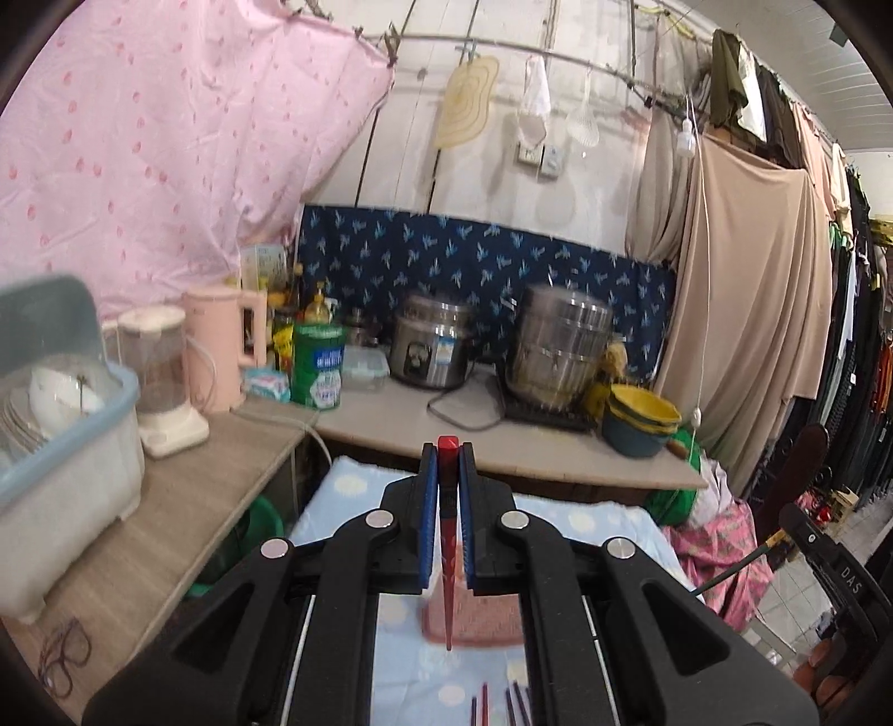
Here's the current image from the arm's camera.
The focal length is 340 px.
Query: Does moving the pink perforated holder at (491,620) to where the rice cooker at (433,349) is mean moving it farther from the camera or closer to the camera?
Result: Farther
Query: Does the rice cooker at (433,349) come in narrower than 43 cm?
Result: Yep
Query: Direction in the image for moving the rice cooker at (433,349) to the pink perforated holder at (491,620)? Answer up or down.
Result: Down
